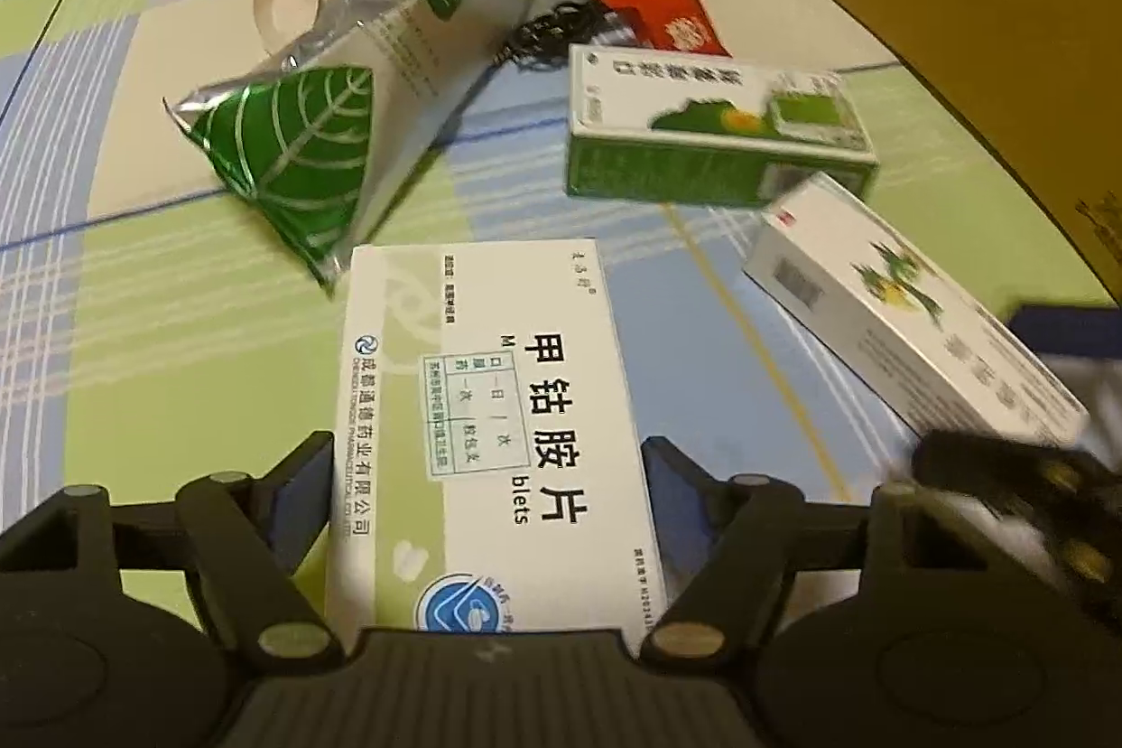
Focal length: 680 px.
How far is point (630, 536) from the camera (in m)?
0.124
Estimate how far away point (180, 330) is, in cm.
20.4
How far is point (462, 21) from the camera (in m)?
0.253
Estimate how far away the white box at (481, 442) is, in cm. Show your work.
Real size ≈ 6.4 cm
Edges: (337, 440), (637, 445)
Size in the image = √((637 - 337)² + (445 - 440)²) = 300 px
Distance = focal length · real size / size in the image = 680 · 6.4 / 300 = 14.5 cm
